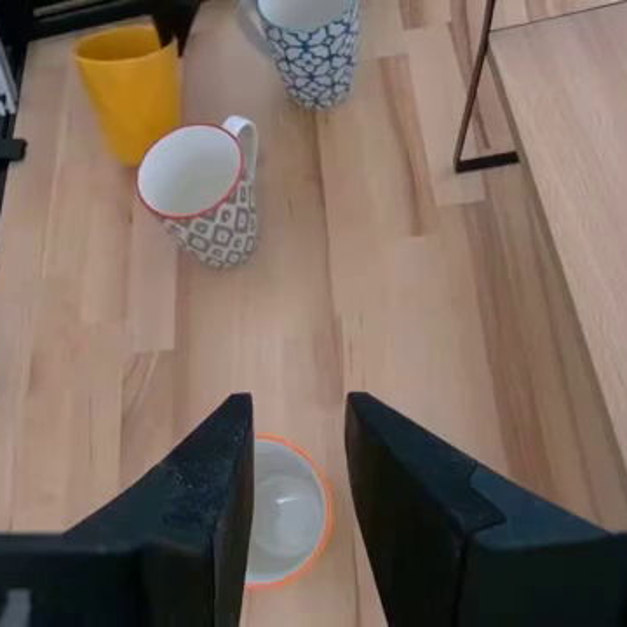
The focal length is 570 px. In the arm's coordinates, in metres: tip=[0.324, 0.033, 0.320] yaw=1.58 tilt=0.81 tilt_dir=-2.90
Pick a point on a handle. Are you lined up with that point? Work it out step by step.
Handle: at (239, 124)
Spot straight below the gripper: (371, 527)
Offset right in the image ≈ -0.074 m
Offset up in the image ≈ 0.290 m
Image right, in the arm's axes = (cos(yaw), sin(yaw)) = (cos(1.58), sin(1.58)) = (-0.009, 1.000)
Image up, in the arm's axes = (-sin(yaw), cos(yaw)) = (-1.000, -0.009)
Move = offset right · image right + offset up · image up = -0.074 · (-0.009, 1.000) + 0.290 · (-1.000, -0.009) = (-0.289, -0.077) m
Goal = tip + move = (0.324, 0.033) + (-0.289, -0.077) = (0.035, -0.044) m
Length of the move = √((-0.289)² + (-0.077)²) = 0.299 m
Lined up (within 0.02 m)? 0.299 ≥ 0.02, so no
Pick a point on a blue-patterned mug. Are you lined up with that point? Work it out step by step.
Blue-patterned mug: at (309, 32)
Spot straight below the gripper: (371, 527)
Offset right in the image ≈ -0.015 m
Offset up in the image ≈ 0.363 m
Image right, in the arm's axes = (cos(yaw), sin(yaw)) = (cos(1.58), sin(1.58)) = (-0.009, 1.000)
Image up, in the arm's axes = (-sin(yaw), cos(yaw)) = (-1.000, -0.009)
Move = offset right · image right + offset up · image up = -0.015 · (-0.009, 1.000) + 0.363 · (-1.000, -0.009) = (-0.363, -0.018) m
Goal = tip + move = (0.324, 0.033) + (-0.363, -0.018) = (-0.039, 0.015) m
Length of the move = √((-0.363)² + (-0.018)²) = 0.363 m
Lined up (within 0.02 m)? 0.363 ≥ 0.02, so no
